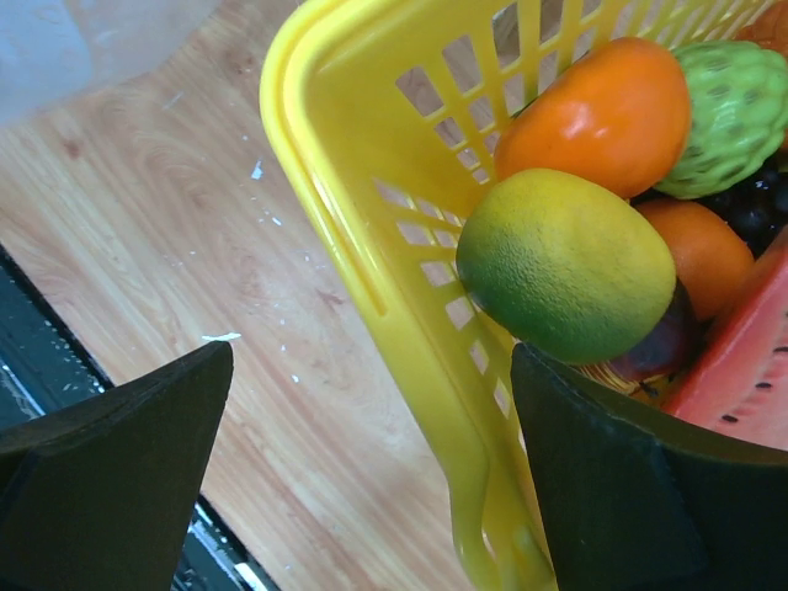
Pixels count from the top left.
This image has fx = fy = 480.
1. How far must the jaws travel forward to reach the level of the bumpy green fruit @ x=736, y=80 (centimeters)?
11.9
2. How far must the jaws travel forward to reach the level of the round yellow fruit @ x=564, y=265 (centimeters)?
2.2
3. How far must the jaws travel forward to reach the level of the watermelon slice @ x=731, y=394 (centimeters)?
1.0
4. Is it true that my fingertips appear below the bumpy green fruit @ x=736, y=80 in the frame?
yes
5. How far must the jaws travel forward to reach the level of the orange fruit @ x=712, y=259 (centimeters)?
8.0
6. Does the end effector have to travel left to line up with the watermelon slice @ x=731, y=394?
no
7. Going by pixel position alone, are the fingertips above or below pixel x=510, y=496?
above
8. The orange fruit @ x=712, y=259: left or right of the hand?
right
